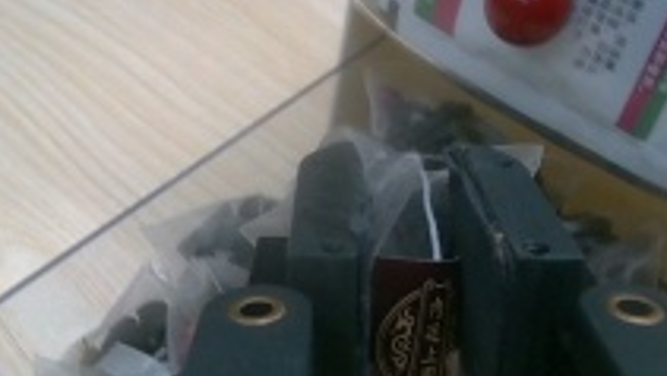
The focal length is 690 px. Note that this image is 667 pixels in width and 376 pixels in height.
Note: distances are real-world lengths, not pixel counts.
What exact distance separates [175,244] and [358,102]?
74mm

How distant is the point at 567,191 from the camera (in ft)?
0.677

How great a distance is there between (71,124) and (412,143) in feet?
0.556

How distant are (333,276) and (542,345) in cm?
2.4

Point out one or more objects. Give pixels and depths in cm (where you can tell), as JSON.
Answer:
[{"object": "tea bag", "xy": [415, 327], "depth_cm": 9.0}, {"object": "open clear tray", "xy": [140, 254]}, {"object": "red knob", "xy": [529, 1], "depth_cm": 13.3}]

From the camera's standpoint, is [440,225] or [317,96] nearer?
[440,225]

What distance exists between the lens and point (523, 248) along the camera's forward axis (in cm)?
7.6

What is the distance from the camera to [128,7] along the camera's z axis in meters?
0.374

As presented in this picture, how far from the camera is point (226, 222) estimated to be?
0.185m

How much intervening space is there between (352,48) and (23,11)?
231mm

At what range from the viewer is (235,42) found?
365mm

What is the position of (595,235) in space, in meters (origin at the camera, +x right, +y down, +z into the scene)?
(0.075, 0.013, 0.196)

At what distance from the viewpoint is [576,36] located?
142mm

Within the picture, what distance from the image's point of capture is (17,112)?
0.301 m

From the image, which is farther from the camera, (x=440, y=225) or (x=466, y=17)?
(x=466, y=17)

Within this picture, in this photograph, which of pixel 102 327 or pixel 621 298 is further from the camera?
pixel 102 327

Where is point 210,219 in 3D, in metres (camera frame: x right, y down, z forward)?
(-0.033, 0.008, 0.185)

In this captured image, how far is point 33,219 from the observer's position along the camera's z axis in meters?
0.259
